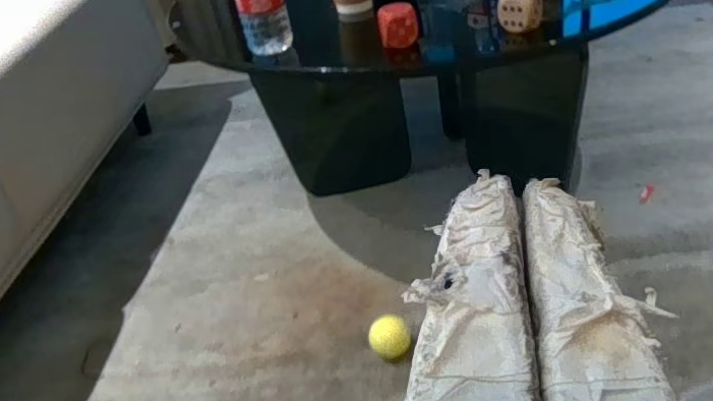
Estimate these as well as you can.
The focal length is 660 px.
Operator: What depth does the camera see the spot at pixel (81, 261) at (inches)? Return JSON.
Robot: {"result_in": 56}
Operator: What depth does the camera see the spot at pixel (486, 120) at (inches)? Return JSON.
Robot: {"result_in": 50}
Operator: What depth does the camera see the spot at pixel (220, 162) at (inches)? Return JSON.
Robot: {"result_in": 67}
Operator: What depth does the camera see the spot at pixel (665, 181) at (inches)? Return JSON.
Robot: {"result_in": 51}
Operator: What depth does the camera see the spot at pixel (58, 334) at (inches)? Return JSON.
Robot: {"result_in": 49}
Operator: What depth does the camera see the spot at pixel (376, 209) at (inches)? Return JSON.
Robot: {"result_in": 55}
